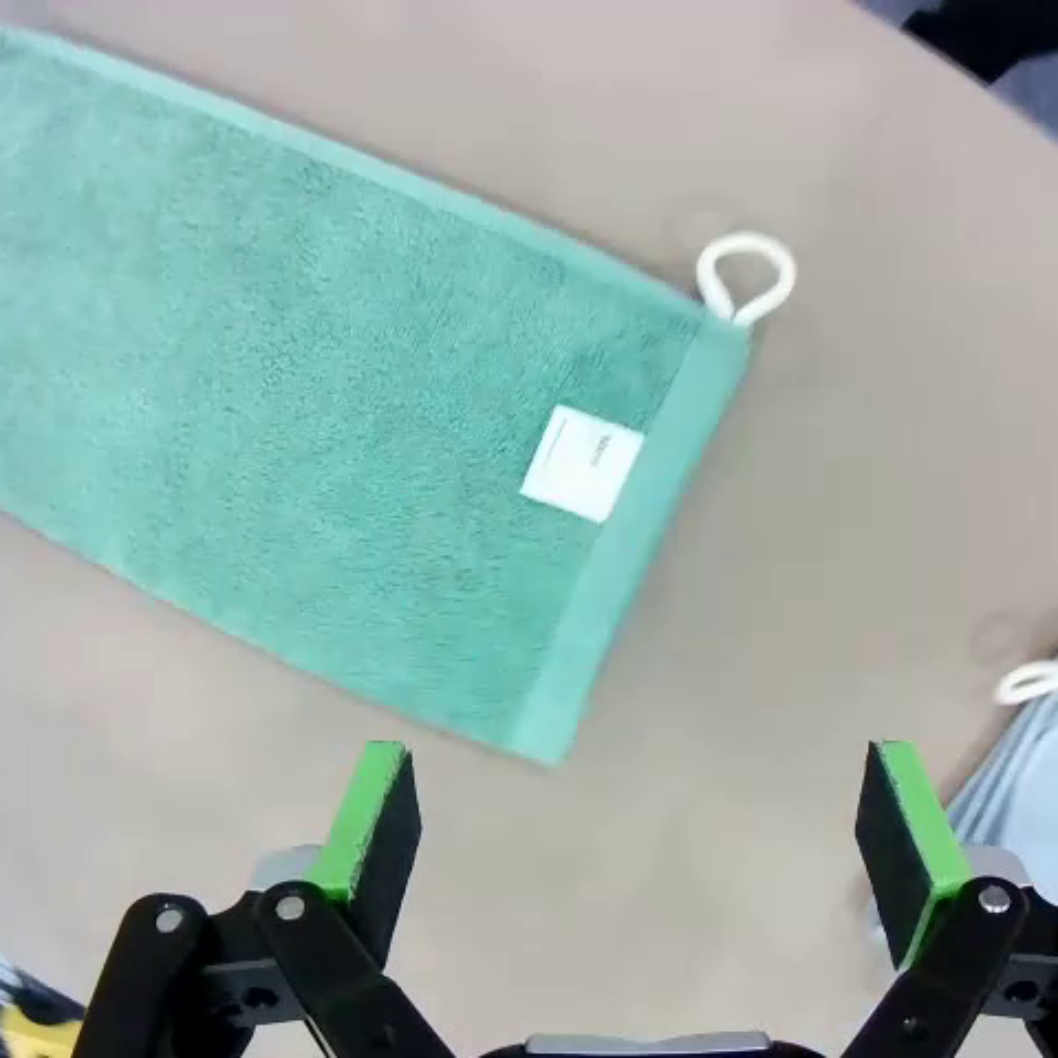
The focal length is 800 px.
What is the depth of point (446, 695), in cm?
29.0
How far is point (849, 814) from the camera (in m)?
0.319
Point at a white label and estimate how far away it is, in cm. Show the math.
Pixel: (585, 452)
Endpoints: (564, 507), (600, 419)
Size in pixels = √((600 − 564)² + (507 − 419)²) = 95 px
Physical size ≈ 3.2 cm
Depth = focal length × physical size ÷ size in pixels = 800 × 3.2 ÷ 95 = 26.9 cm
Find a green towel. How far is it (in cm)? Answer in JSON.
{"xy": [256, 364], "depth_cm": 25.6}
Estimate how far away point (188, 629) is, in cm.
27.7
